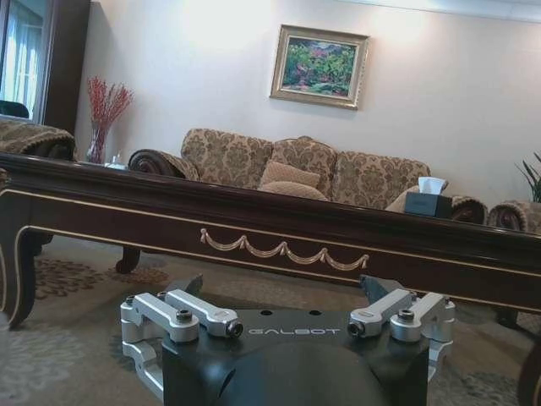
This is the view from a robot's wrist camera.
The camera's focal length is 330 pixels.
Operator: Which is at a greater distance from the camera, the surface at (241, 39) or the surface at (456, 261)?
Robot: The surface at (241, 39), it's more distant.
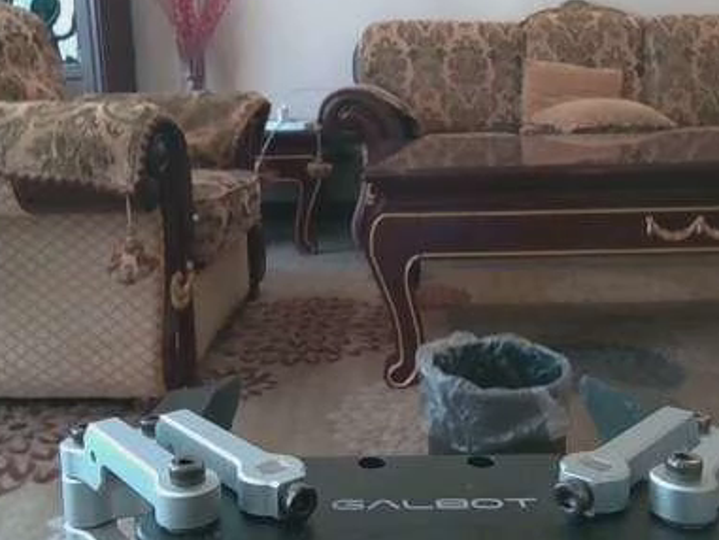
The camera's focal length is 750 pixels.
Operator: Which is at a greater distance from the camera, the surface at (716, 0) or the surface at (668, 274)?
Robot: The surface at (716, 0), it's more distant.
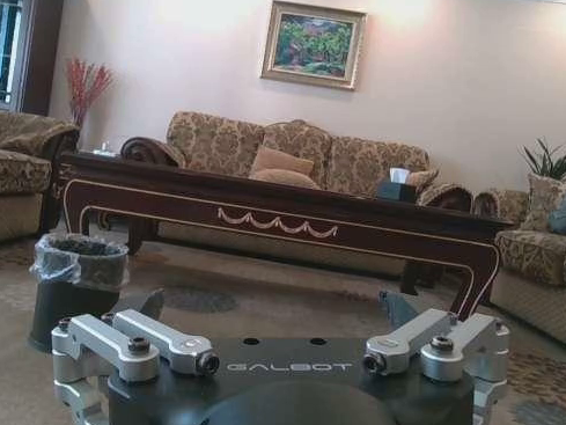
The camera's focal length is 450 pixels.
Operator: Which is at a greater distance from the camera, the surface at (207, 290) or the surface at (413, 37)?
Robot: The surface at (413, 37), it's more distant.
